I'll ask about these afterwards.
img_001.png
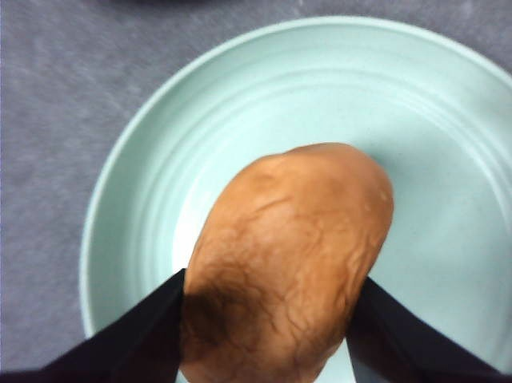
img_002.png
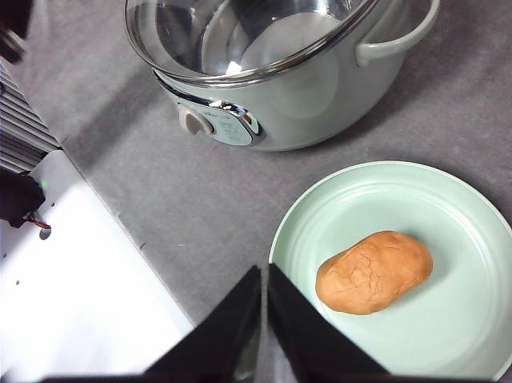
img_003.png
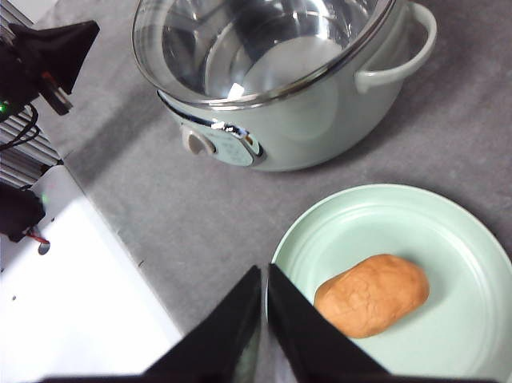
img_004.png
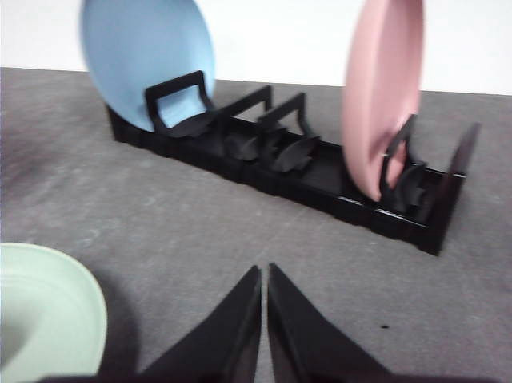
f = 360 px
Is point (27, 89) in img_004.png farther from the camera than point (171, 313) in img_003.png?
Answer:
Yes.
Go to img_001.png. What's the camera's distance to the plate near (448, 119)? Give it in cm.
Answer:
15.5
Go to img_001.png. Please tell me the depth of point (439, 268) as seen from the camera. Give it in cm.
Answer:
15.4
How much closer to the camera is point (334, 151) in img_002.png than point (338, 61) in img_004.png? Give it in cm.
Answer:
30.9
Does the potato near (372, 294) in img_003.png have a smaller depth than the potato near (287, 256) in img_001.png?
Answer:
No.
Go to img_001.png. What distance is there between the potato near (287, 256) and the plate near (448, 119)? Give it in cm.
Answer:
11.4
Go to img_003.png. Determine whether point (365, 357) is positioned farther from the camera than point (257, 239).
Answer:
No.
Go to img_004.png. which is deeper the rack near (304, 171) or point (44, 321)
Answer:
rack near (304, 171)
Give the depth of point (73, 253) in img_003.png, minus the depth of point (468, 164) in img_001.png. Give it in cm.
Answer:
29.3
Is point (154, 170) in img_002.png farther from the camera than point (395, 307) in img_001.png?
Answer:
Yes.
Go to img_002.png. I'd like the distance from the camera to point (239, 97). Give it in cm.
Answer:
28.3
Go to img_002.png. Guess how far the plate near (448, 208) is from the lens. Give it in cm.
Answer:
31.0
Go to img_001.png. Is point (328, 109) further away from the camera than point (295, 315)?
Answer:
Yes.
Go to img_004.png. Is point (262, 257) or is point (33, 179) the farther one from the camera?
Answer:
point (33, 179)
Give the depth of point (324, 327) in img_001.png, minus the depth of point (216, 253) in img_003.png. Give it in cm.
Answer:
-30.6
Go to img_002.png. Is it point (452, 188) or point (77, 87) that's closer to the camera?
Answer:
point (452, 188)
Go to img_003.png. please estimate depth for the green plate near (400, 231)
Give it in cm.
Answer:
32.9
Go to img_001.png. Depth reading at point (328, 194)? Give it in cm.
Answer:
8.4
